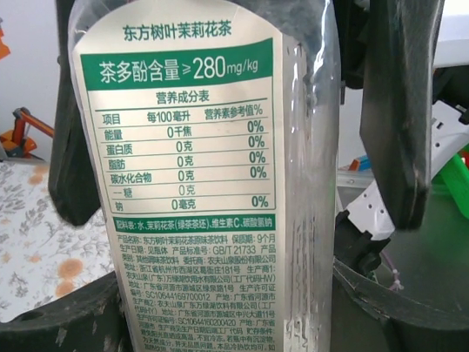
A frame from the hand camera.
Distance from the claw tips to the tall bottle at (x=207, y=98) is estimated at 0.09 metres.
